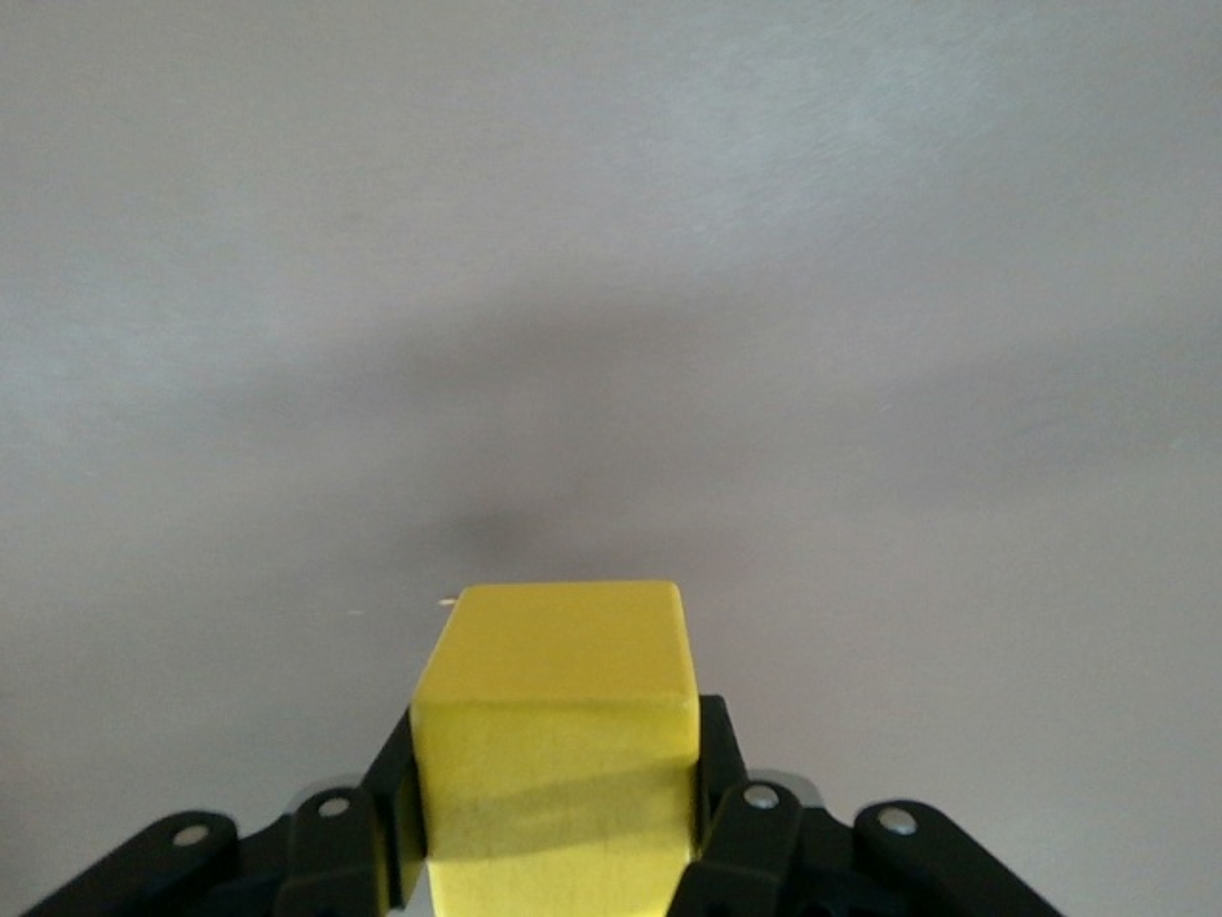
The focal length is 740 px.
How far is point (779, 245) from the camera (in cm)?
28.5
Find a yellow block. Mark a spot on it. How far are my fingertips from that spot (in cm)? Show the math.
Where the fingertips would meet: at (566, 730), depth ≈ 16.4 cm
Yellow block: at (558, 702), depth ≈ 12.9 cm
Ahead = object depth - fingertip depth = 12.9 - 16.4 = -3.5 cm
Right of the fingertips ≈ 0.1 cm
Down from the fingertips ≈ -1.8 cm
Distance = √(ahead² + right² + down²) = √((-3.5)² + 0.1² + (-1.8)²) = 3.9 cm
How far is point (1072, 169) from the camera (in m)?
0.270
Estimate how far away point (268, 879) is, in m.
0.105
